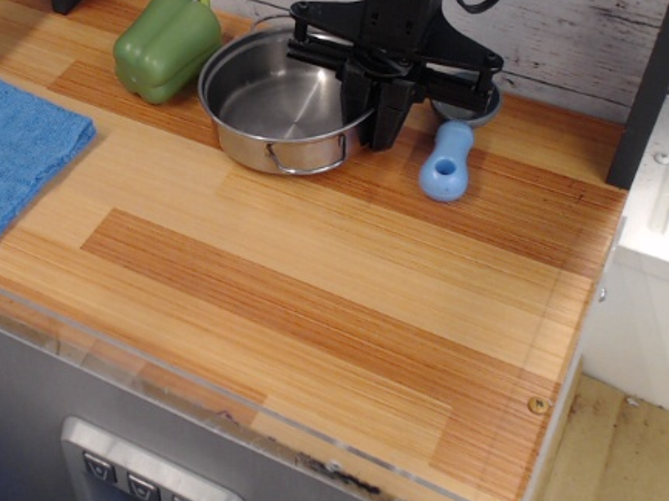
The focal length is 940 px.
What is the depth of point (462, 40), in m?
0.445
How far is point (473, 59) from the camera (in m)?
0.435
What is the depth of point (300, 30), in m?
0.464
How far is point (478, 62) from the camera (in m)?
0.434
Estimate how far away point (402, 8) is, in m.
0.422
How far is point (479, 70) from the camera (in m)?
0.434
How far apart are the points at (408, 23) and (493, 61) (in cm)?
4.5
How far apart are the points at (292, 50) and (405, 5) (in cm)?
7.1
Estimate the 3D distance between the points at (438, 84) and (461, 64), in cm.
1.9
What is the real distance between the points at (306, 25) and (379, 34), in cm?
4.2
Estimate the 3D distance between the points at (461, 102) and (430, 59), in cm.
3.1
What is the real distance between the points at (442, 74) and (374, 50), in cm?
3.9
